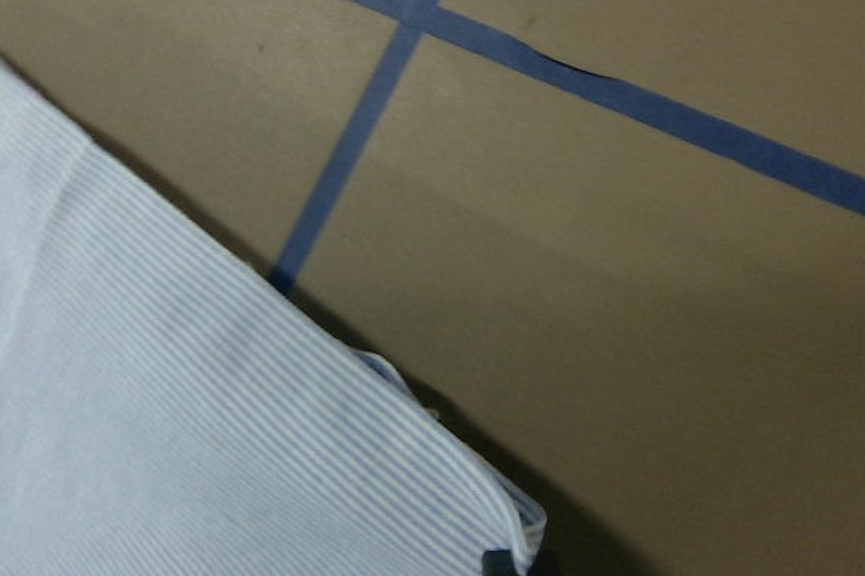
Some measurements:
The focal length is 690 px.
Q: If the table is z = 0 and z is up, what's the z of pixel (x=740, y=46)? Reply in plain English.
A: It's 0 millimetres up.
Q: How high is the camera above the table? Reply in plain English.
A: It's 209 millimetres up.
